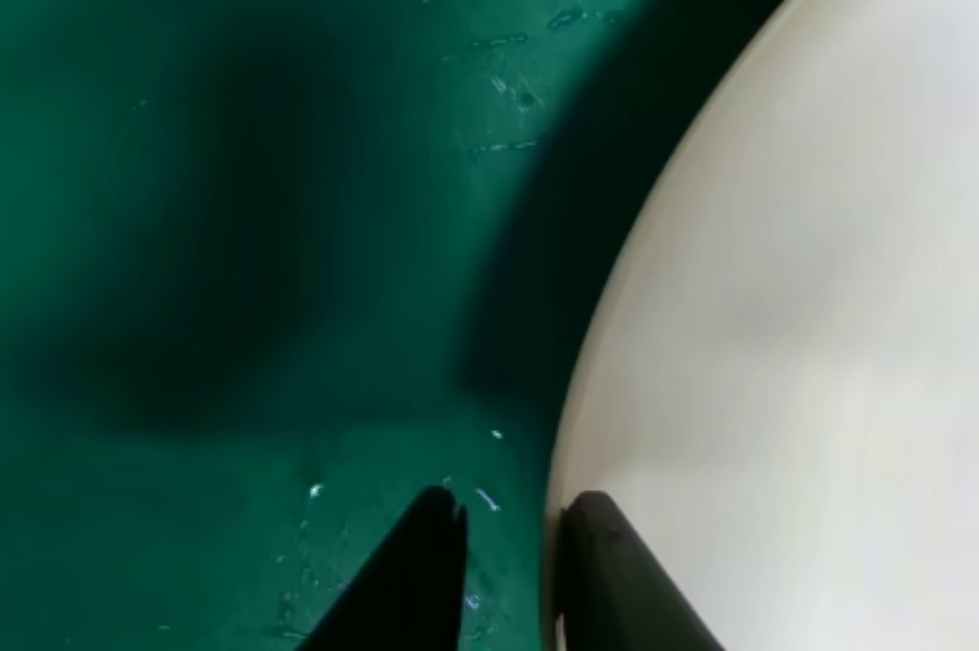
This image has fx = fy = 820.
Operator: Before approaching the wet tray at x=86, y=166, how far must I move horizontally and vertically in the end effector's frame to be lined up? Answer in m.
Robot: 0.052 m left, 0.037 m up
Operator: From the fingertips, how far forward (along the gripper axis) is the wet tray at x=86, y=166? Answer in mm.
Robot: 23 mm
